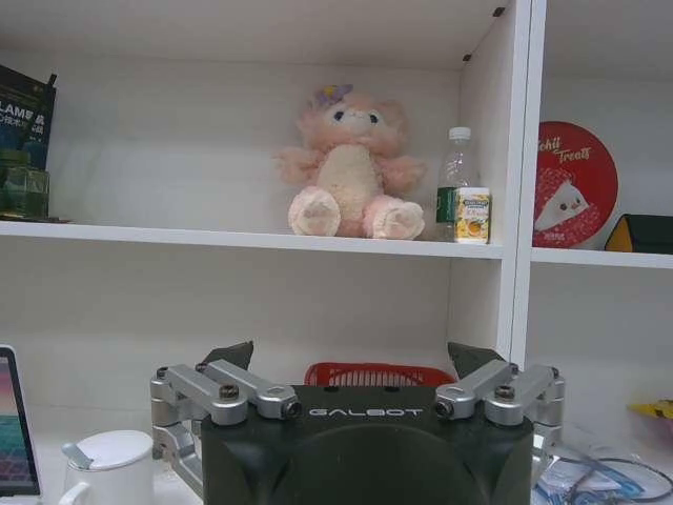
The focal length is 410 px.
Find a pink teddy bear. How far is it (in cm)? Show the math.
Position in the image: (351, 168)
Opposite edges: (278, 161), (422, 163)
Span in the image = √((422 − 278)² + (163 − 161)²) = 144 px
Actual span ≈ 22.7 cm
Distance = focal length × actual span ÷ span in the image = 410 × 22.7 ÷ 144 = 64.6 cm
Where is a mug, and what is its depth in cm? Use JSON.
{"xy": [110, 472], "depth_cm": 42.3}
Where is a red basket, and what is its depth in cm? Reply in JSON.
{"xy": [323, 374], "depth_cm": 74.2}
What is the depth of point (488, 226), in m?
0.57
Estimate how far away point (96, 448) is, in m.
0.45
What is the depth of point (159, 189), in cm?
76.3
